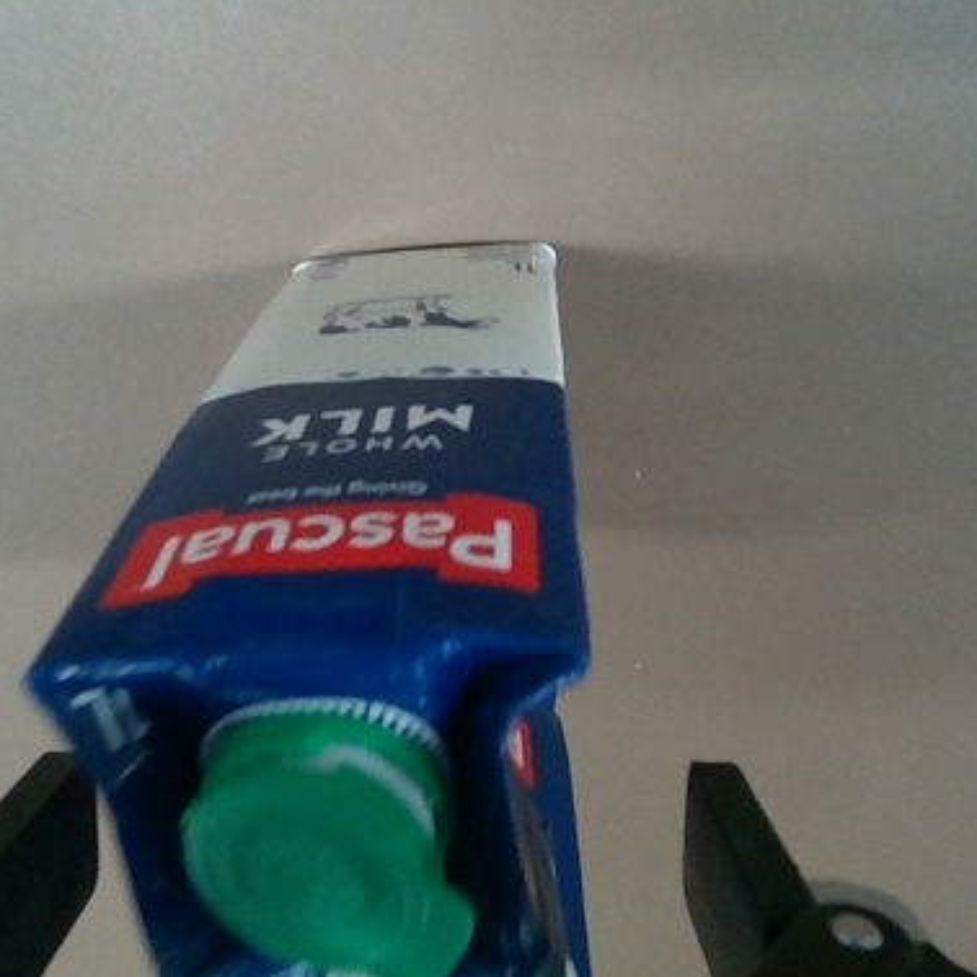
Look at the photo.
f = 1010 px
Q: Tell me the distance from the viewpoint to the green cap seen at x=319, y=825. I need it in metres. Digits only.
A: 0.108
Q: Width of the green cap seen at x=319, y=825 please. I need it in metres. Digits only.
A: 0.028
